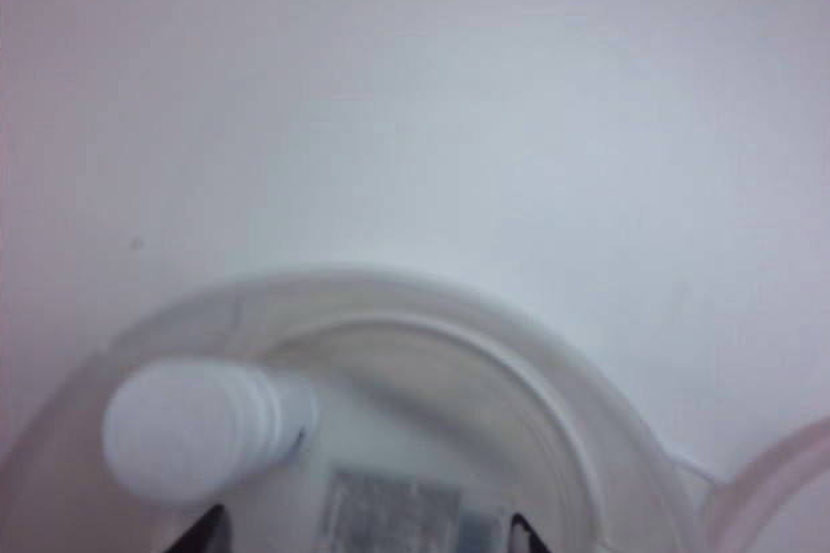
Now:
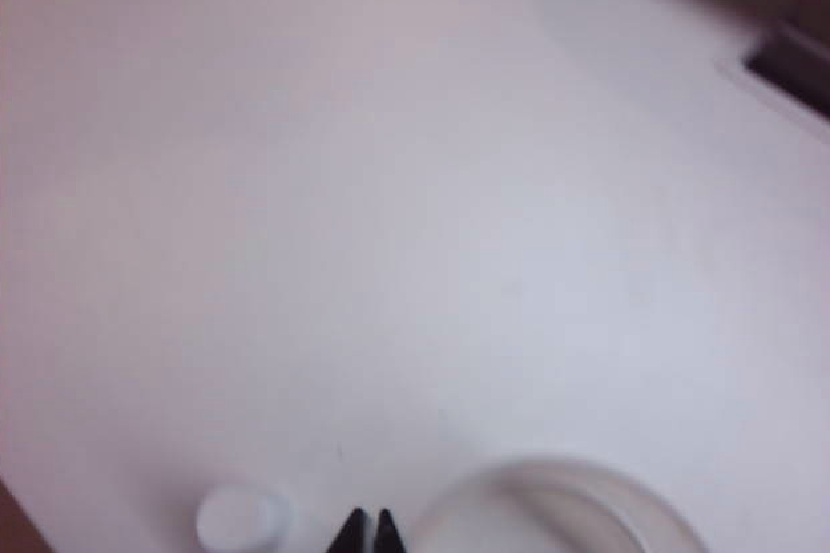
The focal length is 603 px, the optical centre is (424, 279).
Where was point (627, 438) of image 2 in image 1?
[389, 147]
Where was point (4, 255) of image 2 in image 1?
out of view
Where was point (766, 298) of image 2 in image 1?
out of view
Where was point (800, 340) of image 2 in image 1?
out of view
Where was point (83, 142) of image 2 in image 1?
out of view
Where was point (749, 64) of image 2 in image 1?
out of view
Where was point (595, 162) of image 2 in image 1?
out of view
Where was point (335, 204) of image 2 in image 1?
out of view
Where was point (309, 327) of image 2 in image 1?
out of view
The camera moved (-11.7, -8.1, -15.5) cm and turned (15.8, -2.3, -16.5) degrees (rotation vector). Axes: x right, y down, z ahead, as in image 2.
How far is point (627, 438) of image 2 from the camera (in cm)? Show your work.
Match in image 1: (389, 147)
Lens distortion: small
Corrected for the turn = (389, 147) rotated by (-15.8, 2.3, 16.5) degrees = (428, 312)
Shift in x = 428 - 627 = -199 px
Pixels from centre = 428 - 424 = 4 px
Depth = (focal length · move right - pixels from centre · move ahead) / shift = (603 · (-11.7) - 4 · (-15.5)) / (-199) = (-7055.1 - (-62)) / (-199) = -6993.1 / (-199) = 35.1 cm
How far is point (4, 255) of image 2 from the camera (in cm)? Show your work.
Match in image 1: out of view, so can't triangulate
Depth by eye ≈ 42.7 cm
